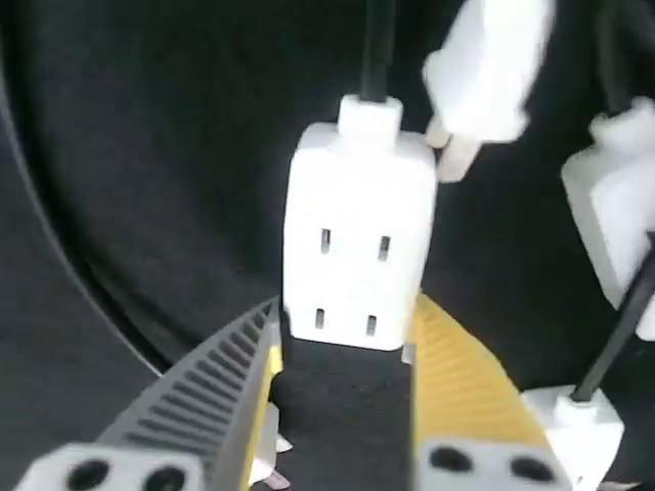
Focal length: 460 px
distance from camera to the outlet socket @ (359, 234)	3.6 inches
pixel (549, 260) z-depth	5.0 inches
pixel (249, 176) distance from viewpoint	4.3 inches
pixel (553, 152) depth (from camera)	4.3 inches
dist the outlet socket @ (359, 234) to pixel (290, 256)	0.6 inches
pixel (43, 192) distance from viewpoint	4.2 inches
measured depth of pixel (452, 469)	2.8 inches
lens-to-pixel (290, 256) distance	3.9 inches
